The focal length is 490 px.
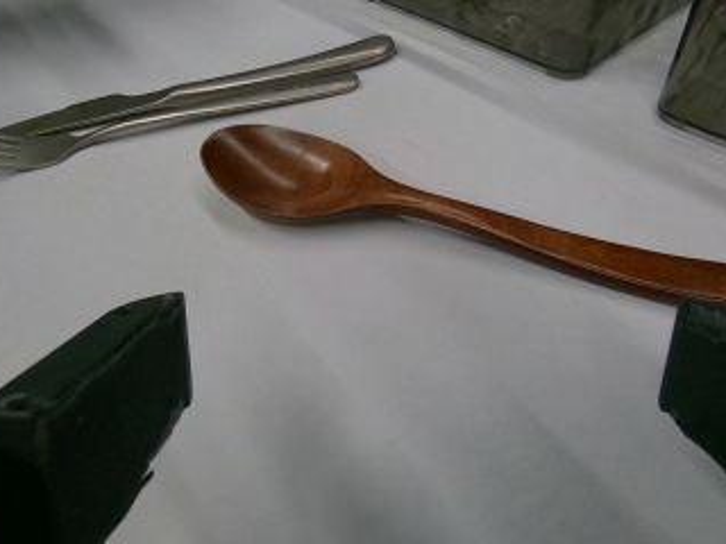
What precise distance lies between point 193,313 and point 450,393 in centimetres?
8.3

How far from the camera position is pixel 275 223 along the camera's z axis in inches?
6.91

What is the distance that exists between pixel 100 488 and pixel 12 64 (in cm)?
32.2

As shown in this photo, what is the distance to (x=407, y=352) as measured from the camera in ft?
0.445

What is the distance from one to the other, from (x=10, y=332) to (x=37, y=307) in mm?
11

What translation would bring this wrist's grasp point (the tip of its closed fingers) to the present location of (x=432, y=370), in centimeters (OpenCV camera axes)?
(0.7, 1.8, 1.9)

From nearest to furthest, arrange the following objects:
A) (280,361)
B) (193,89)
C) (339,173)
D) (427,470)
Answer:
(427,470) < (280,361) < (339,173) < (193,89)

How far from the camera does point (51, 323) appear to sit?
0.162m

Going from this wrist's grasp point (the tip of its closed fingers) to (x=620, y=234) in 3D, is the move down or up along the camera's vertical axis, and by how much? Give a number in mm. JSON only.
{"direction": "up", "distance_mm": 20}

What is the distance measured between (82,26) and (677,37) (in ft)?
1.094

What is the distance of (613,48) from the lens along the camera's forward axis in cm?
20.9

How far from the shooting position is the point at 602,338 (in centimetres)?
12.9

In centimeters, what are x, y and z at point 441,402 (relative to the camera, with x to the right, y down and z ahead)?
(2.0, 3.3, 12.5)

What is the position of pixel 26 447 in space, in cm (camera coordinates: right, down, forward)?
(-3.5, 1.9, 5.2)

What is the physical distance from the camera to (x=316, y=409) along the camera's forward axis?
0.130 meters

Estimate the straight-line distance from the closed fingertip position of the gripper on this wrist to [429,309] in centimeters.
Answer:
3.2

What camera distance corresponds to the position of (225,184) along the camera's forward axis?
174mm

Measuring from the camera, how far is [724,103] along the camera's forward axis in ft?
0.534

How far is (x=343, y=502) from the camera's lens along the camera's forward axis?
0.375 feet

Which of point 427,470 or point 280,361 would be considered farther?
point 280,361

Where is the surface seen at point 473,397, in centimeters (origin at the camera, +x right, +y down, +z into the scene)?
(2.8, 3.2, 12.5)

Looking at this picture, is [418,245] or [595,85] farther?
[595,85]

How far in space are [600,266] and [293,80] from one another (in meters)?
0.159

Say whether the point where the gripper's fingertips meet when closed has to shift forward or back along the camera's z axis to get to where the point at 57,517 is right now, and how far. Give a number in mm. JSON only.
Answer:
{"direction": "back", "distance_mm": 58}

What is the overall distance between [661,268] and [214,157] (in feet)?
0.486

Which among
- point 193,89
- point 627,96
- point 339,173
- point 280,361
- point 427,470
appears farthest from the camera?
point 193,89

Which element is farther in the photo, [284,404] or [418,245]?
[418,245]
